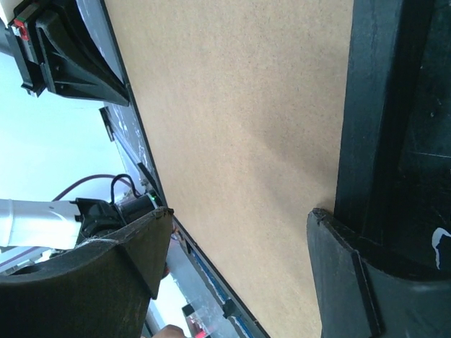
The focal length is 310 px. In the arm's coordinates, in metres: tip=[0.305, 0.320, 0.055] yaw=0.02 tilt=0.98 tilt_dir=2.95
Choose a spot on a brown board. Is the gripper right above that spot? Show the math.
Brown board: at (234, 63)
Going straight down, the gripper lands at: (290, 186)
Offset right in the image ≈ -0.048 m
Offset up in the image ≈ 0.050 m
Image right, in the arm's axes = (cos(yaw), sin(yaw)) = (cos(0.02), sin(0.02)) = (1.000, 0.020)
Image up, in the arm's axes = (-sin(yaw), cos(yaw)) = (-0.020, 1.000)
Move = offset right * image right + offset up * image up = -0.048 * (1.000, 0.020) + 0.050 * (-0.020, 1.000) = (-0.049, 0.049) m
New position = tip + move = (0.305, 0.320) + (-0.049, 0.049) = (0.256, 0.369) m
Length of the move = sqrt((-0.049)^2 + 0.049^2) = 0.069 m
Lined up (within 0.02 m)? 0.069 >= 0.02, so no
